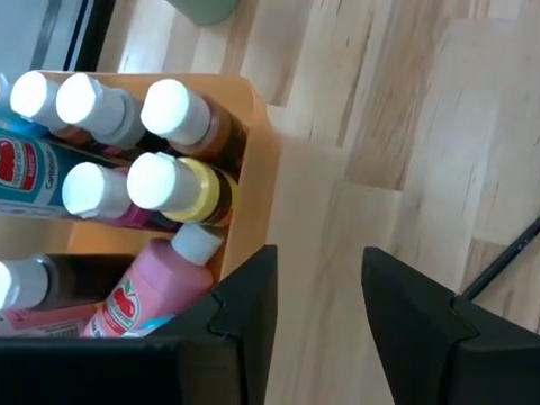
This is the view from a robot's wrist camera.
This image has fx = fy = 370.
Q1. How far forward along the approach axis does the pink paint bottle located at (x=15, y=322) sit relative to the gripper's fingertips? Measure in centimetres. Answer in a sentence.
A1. The axial distance from the jaws to the pink paint bottle located at (x=15, y=322) is 8.6 centimetres.

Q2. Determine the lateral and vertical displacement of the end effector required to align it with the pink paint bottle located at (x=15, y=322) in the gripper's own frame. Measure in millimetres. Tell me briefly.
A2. Shift 176 millimetres left and 87 millimetres down.

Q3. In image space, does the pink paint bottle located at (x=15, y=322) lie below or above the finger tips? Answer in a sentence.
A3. In the camera image, the pink paint bottle located at (x=15, y=322) is below the finger tips.

